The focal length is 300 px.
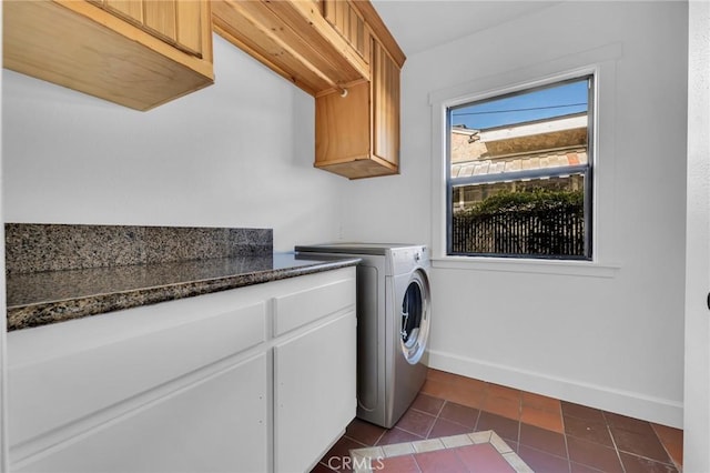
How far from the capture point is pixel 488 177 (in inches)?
86.0

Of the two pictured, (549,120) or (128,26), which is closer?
(128,26)

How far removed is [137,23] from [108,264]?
83cm

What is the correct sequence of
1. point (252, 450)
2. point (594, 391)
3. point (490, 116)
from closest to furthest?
point (252, 450) → point (594, 391) → point (490, 116)

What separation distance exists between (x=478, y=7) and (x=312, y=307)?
6.95 ft

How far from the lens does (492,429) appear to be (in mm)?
1621

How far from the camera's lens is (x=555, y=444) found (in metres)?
1.50

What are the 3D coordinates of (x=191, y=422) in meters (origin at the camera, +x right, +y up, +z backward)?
(-0.45, -0.51, -0.83)

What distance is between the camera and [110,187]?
1187 millimetres

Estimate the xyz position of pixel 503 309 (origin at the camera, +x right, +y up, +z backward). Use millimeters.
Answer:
(1031, -506, -2084)

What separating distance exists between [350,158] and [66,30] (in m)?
1.42

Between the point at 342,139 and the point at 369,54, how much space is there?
554mm

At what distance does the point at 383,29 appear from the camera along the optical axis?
1.99m

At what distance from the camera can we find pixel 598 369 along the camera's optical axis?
1.81m

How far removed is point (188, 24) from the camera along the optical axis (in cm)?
98

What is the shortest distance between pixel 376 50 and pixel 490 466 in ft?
7.99

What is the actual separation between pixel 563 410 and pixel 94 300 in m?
2.31

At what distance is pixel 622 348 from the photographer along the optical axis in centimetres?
175

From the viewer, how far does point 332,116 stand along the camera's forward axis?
2062mm

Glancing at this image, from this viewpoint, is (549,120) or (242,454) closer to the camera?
(242,454)

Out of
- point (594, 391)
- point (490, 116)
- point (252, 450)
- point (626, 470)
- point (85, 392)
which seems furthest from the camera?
point (490, 116)

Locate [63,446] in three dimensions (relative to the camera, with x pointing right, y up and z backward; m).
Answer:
(-0.59, -0.42, -0.60)

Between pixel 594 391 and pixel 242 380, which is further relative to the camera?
pixel 594 391
